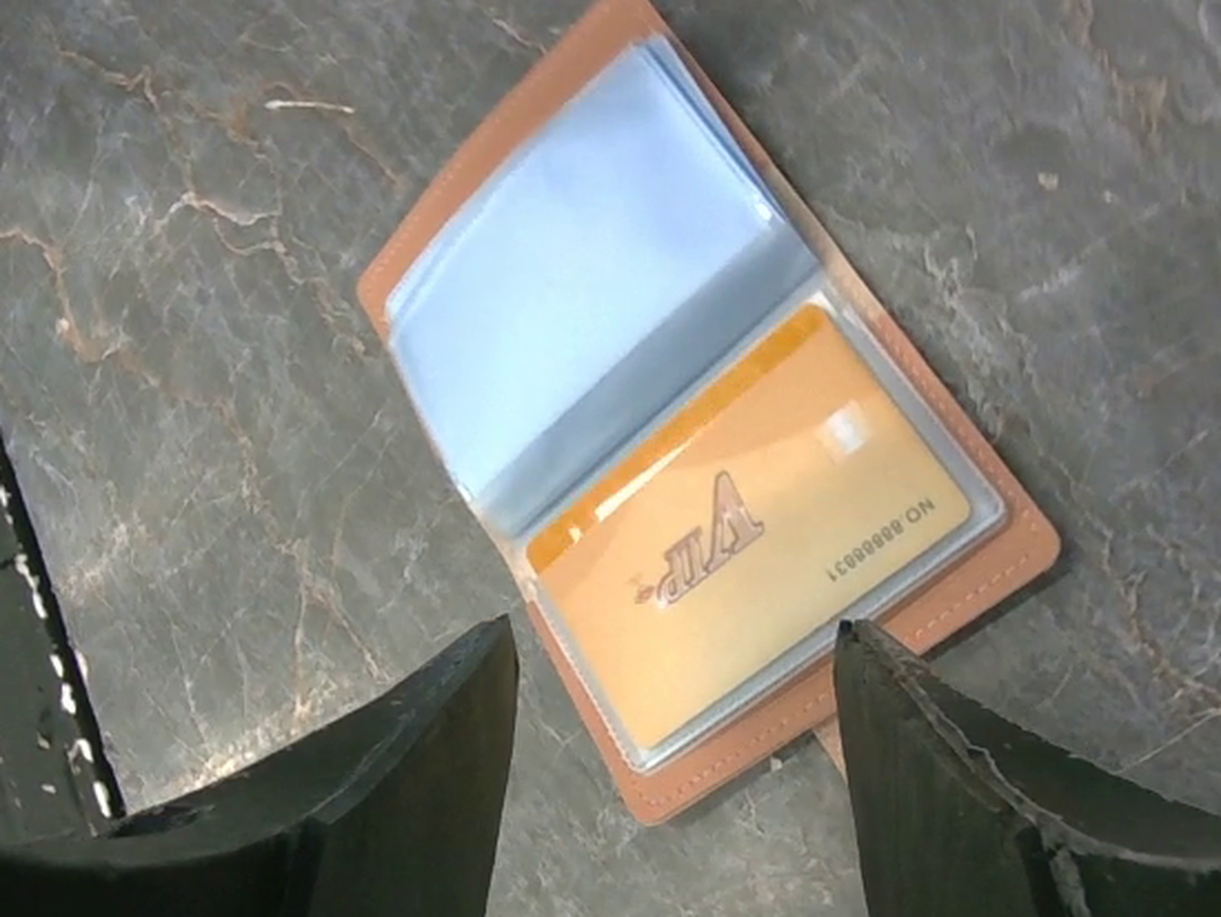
1. Always grabbing the rightmost remaining item in view, which of the brown leather wallet located at (1011,556) or the thin gold-orange plastic credit card located at (782,496) gets picked second?
Options: the brown leather wallet | the thin gold-orange plastic credit card
the thin gold-orange plastic credit card
2. Which of the brown leather wallet located at (1011,556) or the thin gold-orange plastic credit card located at (782,496) would a right-to-left scan of the image pass over second?
Options: the brown leather wallet | the thin gold-orange plastic credit card
the thin gold-orange plastic credit card
